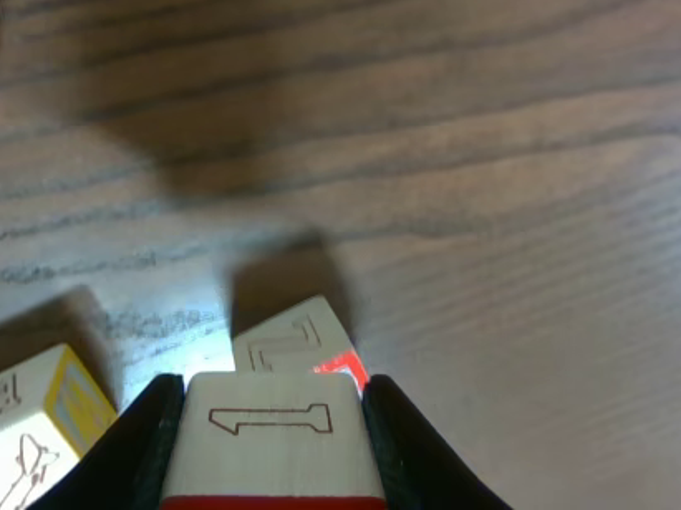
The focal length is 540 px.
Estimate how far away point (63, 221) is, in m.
0.14
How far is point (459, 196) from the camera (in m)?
0.15
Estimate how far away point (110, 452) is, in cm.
6.6
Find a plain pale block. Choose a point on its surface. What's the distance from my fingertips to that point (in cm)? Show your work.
Where the fingertips would meet: pixel (263, 402), depth ~ 9.5 cm
Plain pale block: pixel (274, 446), depth ~ 7.4 cm
Ahead = object depth - fingertip depth = 7.4 - 9.5 = -2.1 cm
Right of the fingertips ~ 0.2 cm
Down from the fingertips ~ -0.2 cm
Distance = sqrt(ahead**2 + right**2 + down**2) = sqrt((-2.1)**2 + 0.2**2 + (-0.2)**2) = 2.1 cm
